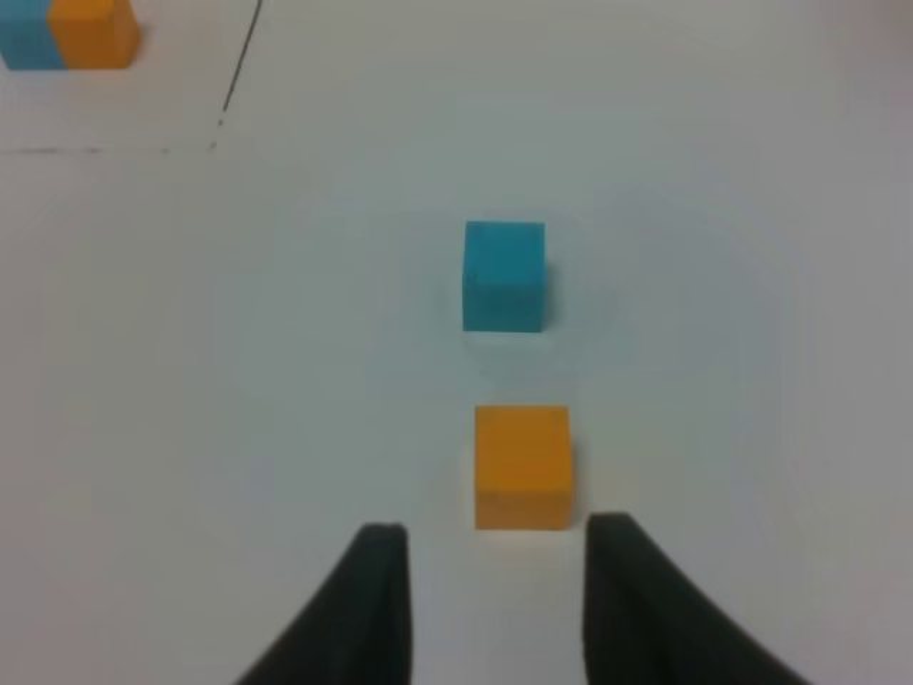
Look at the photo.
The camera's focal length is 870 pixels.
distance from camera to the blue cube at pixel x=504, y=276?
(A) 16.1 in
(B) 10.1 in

(A)

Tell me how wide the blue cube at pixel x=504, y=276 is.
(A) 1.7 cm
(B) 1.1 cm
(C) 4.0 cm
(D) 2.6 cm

(C)

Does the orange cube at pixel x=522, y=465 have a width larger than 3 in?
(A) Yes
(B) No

(B)

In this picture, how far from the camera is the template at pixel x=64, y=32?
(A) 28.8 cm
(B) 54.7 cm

(B)

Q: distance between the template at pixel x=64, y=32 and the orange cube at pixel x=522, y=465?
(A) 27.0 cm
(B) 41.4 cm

(B)

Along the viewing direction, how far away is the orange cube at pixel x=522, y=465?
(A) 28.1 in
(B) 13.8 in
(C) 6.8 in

(B)

